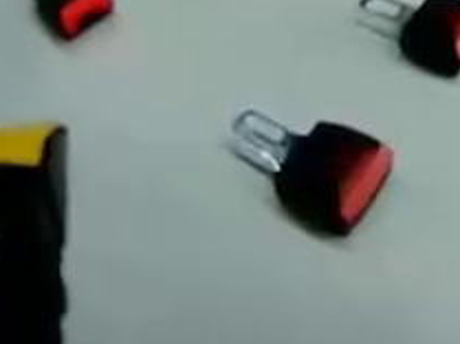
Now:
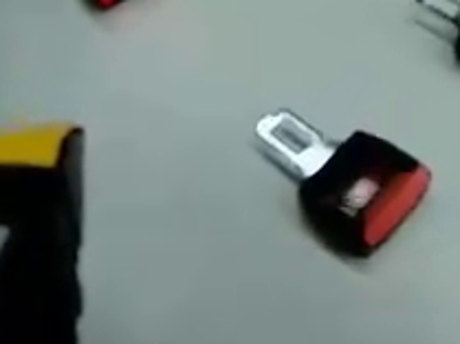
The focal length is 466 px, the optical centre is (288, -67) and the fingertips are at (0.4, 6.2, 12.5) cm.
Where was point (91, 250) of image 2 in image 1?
[74, 251]
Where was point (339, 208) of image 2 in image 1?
[313, 192]
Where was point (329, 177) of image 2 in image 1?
[299, 166]
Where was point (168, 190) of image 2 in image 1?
[148, 194]
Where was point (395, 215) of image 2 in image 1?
[366, 192]
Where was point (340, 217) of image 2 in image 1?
[315, 200]
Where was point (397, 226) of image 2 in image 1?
[369, 202]
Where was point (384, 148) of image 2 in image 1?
[346, 134]
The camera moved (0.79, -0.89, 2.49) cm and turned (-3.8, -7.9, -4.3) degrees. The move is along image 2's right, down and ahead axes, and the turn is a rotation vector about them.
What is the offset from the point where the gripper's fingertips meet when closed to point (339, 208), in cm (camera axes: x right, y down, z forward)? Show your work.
In image 1: (313, 192)
Lens distortion: too large to triangulate
Depth by eye ~ 17.4 cm
Right of the camera ~ 2.2 cm
Down from the camera ~ 11.8 cm
Offset = (right, down, depth) - fingertips = (2.2, 11.8, 17.4) - (0.4, 6.2, 12.5) = (1.8, 5.6, 4.9) cm
Would closing now pinch that exact spot? no
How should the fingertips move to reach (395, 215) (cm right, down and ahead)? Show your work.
In image 1: (366, 192)
Lens distortion: too large to triangulate
Depth by eye ~ 17.2 cm
Right of the camera ~ 4.6 cm
Down from the camera ~ 12.3 cm
Offset = (right, down, depth) - fingertips = (4.6, 12.3, 17.2) - (0.4, 6.2, 12.5) = (4.2, 6.1, 4.7) cm
Would closing now pinch that exact spot? no
